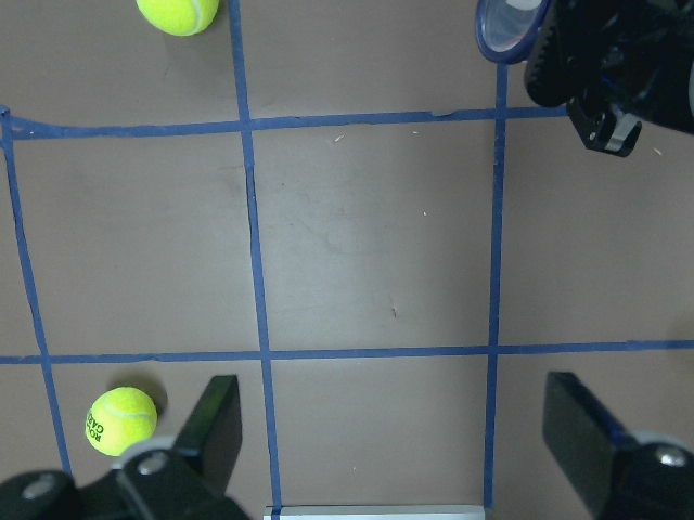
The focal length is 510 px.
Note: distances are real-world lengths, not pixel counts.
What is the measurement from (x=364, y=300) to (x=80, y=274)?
0.964 ft

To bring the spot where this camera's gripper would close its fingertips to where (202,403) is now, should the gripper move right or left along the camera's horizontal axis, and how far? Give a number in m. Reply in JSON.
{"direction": "left", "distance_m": 0.049}

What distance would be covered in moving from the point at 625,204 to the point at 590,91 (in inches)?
10.71

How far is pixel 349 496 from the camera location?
582 millimetres

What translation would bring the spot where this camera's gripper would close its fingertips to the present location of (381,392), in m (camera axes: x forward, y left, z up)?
(0.388, -0.015, -0.107)

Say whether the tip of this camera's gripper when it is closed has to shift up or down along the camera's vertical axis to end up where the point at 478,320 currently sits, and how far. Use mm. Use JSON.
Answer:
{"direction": "down", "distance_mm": 26}

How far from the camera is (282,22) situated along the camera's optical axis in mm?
455

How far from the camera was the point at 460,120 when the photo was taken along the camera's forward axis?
0.473m

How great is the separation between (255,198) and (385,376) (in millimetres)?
231

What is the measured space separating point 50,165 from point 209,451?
0.481 meters

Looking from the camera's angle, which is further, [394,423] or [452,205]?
[394,423]

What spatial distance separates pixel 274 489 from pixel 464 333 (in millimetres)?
285

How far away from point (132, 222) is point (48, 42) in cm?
17.9

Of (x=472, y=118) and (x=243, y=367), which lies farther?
(x=243, y=367)

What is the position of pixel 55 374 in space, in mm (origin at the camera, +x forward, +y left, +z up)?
(552, 328, -128)

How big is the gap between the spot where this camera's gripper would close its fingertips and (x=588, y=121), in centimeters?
24.5

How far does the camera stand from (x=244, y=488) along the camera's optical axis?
1.915ft

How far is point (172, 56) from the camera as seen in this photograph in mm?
465

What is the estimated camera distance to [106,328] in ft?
1.761

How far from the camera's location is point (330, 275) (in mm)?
515

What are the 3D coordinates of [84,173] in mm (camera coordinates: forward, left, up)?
(495, 266, 82)

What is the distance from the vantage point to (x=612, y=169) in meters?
0.480

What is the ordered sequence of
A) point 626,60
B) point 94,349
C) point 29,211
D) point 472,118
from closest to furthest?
point 626,60 < point 472,118 < point 29,211 < point 94,349

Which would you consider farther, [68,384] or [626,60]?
[68,384]

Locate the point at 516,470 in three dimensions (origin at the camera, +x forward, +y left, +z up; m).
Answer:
(0.568, -0.180, -0.239)

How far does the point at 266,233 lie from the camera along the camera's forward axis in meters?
0.505

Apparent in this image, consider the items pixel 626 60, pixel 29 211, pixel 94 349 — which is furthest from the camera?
pixel 94 349
